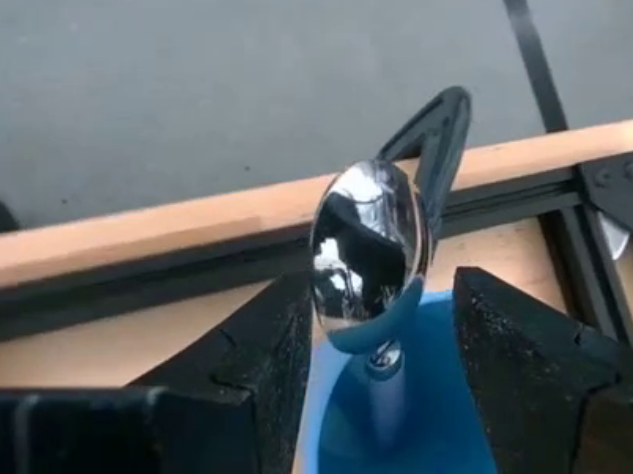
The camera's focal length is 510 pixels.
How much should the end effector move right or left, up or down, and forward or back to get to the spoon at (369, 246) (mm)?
5 to the left, 11 up, 6 back

